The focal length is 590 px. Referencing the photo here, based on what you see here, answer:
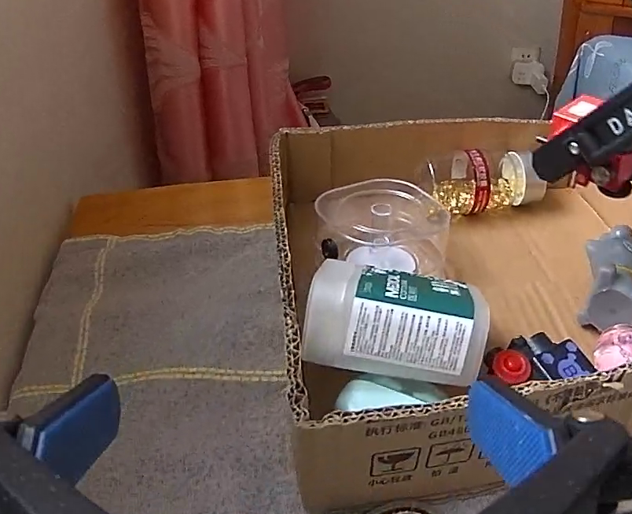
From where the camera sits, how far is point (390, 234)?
1.112 feet

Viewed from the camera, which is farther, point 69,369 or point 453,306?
point 69,369

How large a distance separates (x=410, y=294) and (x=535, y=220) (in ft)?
0.658

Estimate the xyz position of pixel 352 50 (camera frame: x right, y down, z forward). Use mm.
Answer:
(93, -508, 1387)

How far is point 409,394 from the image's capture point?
0.267 meters

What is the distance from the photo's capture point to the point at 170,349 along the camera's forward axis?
0.333 m

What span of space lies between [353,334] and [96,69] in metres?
0.440

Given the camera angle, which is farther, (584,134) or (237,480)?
(237,480)

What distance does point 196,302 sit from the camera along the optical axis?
364 millimetres

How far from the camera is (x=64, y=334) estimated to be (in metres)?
0.345

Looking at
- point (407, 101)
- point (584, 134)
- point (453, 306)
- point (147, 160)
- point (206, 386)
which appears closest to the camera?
point (584, 134)

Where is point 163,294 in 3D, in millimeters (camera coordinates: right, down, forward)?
(-98, 25, 372)

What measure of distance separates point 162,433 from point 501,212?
28.9cm

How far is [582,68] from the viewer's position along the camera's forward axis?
1209 mm

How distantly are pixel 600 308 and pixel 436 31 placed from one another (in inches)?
48.46

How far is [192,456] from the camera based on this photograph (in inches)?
10.93

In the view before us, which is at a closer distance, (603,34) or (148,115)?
(148,115)

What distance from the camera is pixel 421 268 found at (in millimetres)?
358

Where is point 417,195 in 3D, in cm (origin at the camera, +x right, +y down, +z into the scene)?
(6.4, -3.9, 36.9)

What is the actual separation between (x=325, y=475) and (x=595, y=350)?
0.161 metres

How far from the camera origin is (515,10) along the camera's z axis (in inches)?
53.17

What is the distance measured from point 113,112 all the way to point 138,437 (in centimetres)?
43.7

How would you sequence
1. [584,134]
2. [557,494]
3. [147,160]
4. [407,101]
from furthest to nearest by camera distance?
[407,101]
[147,160]
[584,134]
[557,494]
